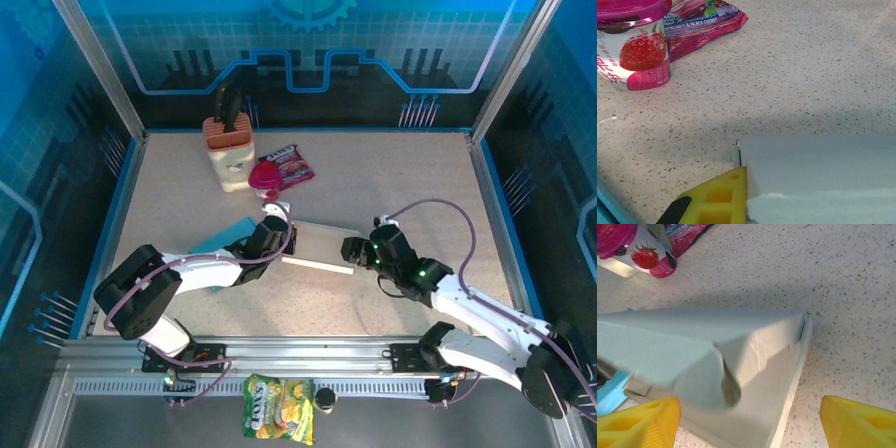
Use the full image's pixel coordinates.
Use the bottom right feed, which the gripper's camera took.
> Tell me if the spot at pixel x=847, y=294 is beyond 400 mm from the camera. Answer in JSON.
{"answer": false}
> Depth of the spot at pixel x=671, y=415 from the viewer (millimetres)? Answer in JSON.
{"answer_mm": 86}
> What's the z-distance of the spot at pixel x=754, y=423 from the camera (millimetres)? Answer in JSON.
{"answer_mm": 193}
